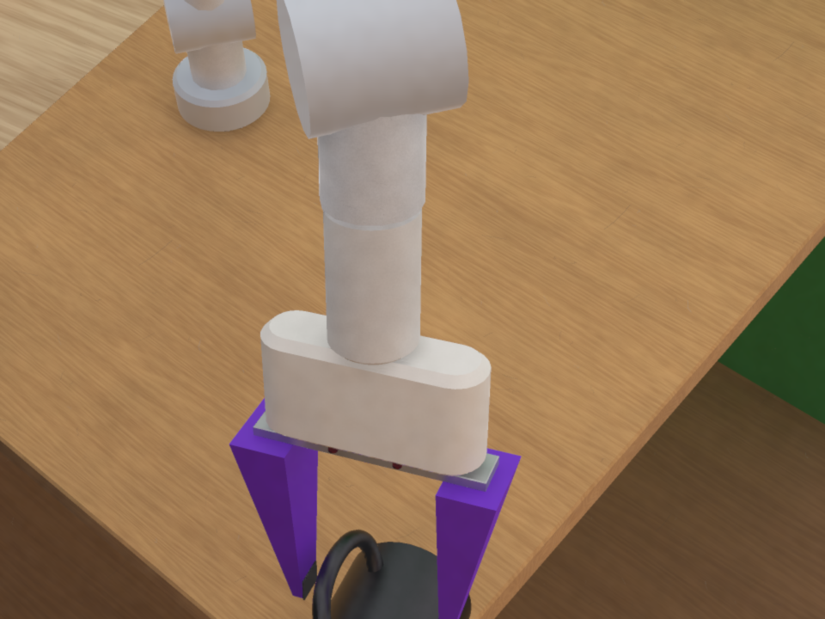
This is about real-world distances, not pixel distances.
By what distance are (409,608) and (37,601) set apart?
1196 millimetres

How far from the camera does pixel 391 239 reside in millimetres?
561

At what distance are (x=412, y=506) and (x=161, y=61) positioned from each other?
1.674 ft

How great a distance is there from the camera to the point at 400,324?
58.8cm

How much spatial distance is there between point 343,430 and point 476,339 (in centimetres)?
33.8

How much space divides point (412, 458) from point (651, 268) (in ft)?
1.400

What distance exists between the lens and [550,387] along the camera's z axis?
0.925 metres

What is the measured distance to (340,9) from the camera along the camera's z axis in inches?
19.92

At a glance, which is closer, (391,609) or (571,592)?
(391,609)

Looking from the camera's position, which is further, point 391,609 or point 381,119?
point 391,609

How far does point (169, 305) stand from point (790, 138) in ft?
1.724

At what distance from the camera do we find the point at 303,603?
824 mm

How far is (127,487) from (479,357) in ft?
1.212

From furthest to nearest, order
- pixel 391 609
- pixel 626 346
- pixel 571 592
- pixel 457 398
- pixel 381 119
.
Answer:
pixel 571 592
pixel 626 346
pixel 391 609
pixel 457 398
pixel 381 119

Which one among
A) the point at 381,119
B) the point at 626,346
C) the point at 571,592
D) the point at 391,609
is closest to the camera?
the point at 381,119

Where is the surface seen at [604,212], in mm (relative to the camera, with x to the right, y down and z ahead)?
(152, -77, 1031)

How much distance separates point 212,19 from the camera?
1019 mm

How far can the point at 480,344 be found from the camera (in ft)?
3.120

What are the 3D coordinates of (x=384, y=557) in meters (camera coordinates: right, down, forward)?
(-0.016, 0.143, 0.750)

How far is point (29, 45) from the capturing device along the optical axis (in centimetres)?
117.7

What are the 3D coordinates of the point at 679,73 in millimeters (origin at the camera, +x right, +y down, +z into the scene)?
(233, -206, 1134)

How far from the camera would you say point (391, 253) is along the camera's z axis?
565mm
